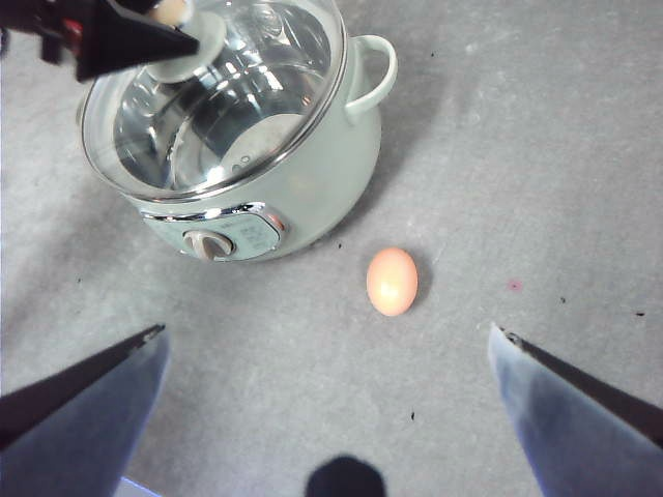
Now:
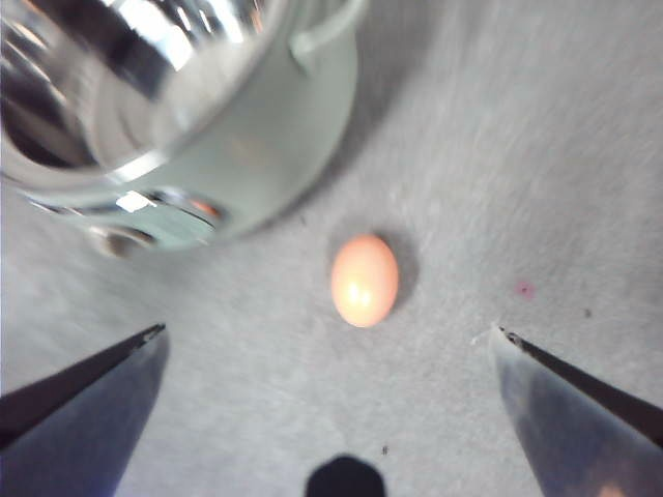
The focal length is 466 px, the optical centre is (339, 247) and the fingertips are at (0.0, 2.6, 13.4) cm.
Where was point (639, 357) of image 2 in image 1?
[604, 329]
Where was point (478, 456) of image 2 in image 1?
[488, 413]
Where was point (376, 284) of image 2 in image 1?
[401, 282]
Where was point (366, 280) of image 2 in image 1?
[394, 280]
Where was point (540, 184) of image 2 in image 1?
[520, 211]
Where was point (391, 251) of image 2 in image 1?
[412, 259]
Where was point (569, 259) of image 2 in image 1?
[545, 262]
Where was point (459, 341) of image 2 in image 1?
[467, 326]
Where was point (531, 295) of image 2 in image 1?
[520, 289]
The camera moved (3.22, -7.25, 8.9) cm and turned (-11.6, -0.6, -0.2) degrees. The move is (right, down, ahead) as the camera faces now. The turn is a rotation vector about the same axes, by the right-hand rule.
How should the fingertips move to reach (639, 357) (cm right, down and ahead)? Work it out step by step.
Same point in image 1: (604, 329)
Lens distortion: small
Without the rotation = (604, 329) rotated by (11.6, 0.6, 0.2) degrees = (606, 235)
Parallax in y = 235 - 357 = -122 px
Pixels from centre = 235 - 247 = -12 px
Depth = (focal length * move down - pixels from centre * move ahead) / parallax = (466 * (-7.25) - (-12) * 8.9) / (-122) = (-3378.5 - (-106.8)) / (-122) = -3271.7 / (-122) = 26.8 cm
Right of the camera ~ 17.1 cm
Down from the camera ~ 6.3 cm
Offset = (right, down, depth) - fingertips = (17.1, 6.3, 26.8) - (0.0, 2.6, 13.4) = (17.1, 3.7, 13.4) cm
Would the fingertips close on that exact spot? no
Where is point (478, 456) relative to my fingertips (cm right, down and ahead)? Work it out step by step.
Same point in image 1: (488, 413)
Lens distortion: small
Without the rotation = (488, 413) rotated by (11.6, 0.6, 0.2) degrees = (486, 313)
Parallax in y = 313 - 456 = -143 px
Pixels from centre = 313 - 247 = 66 px
Depth = (focal length * move down - pixels from centre * move ahead) / parallax = (466 * (-7.25) - 66 * 8.9) / (-143) = (-3378.5 - 587.4) / (-143) = -3965.9 / (-143) = 27.7 cm
Right of the camera = (x - centre x) * depth / focal length = (478 - 339) * 27.7 / 466 = 8.3 cm
Down from the camera = (y - centre y) * depth / focal length = (456 - 247) * 27.7 / 466 = 12.4 cm
Offset = (right, down, depth) - fingertips = (8.3, 12.4, 27.7) - (0.0, 2.6, 13.4) = (8.3, 9.8, 14.3) cm
Would the fingertips close on that exact spot? no
